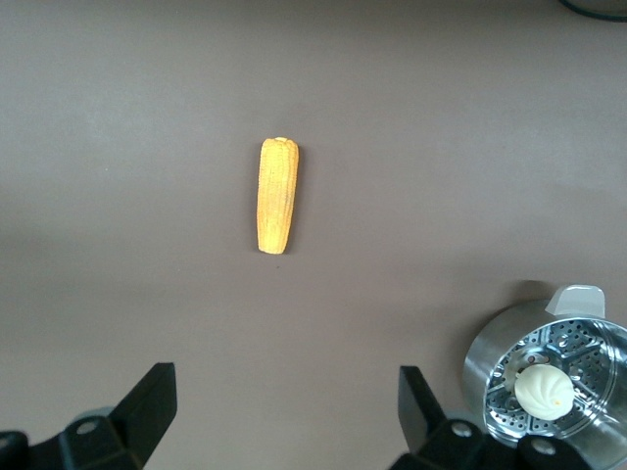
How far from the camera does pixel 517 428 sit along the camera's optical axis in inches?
23.24

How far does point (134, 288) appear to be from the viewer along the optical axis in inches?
22.09

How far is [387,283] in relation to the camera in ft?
1.84

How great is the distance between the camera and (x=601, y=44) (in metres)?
0.51

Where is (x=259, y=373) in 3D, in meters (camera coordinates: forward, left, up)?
(0.583, 0.088, -0.211)

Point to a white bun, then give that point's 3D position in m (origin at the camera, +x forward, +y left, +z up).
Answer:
(544, 389), at (0.539, -0.328, -0.219)

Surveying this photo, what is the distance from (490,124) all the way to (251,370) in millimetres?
501

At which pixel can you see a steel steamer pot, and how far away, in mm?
(490, 367), 507 mm

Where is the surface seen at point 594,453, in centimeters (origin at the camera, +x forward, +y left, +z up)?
(54.8, -40.5, -31.7)

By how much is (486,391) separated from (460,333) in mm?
89

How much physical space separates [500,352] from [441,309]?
97 millimetres

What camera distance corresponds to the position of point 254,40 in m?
0.51

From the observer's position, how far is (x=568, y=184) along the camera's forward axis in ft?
1.76

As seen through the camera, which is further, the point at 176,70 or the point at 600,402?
the point at 600,402

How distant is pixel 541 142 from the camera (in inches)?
20.78

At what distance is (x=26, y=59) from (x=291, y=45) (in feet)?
1.18

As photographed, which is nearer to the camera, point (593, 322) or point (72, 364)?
point (593, 322)

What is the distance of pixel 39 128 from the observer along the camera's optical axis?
0.52 metres

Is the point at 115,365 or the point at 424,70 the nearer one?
the point at 424,70
